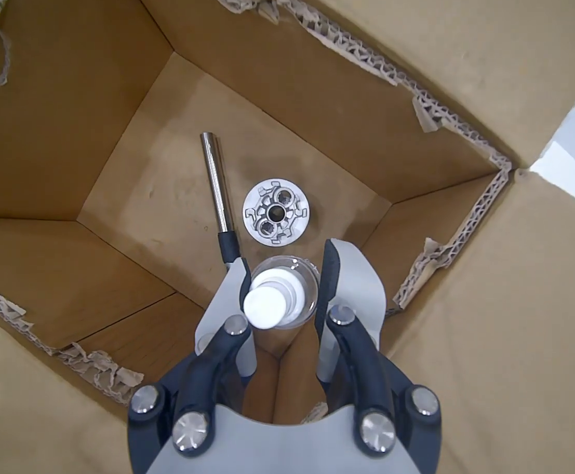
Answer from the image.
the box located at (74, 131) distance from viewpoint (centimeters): 22.4
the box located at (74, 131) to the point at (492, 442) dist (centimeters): 38.3
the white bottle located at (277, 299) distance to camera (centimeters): 8.7
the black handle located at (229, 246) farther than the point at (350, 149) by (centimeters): 4.8
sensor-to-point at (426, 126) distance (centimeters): 12.7
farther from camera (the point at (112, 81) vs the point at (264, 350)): point at (264, 350)
